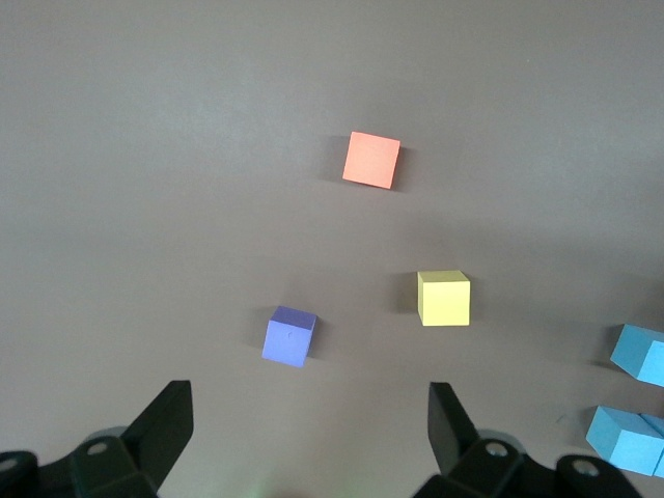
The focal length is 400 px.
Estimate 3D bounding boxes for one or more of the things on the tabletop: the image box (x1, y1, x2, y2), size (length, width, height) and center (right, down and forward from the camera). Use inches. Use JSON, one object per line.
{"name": "yellow cube", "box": [418, 271, 470, 326], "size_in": [2.6, 2.5, 2.5], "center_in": [5.9, 2.5, 21.9]}
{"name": "purple cube", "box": [262, 306, 316, 367], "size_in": [2.7, 2.4, 2.3], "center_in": [-2.3, 4.8, 23.2]}

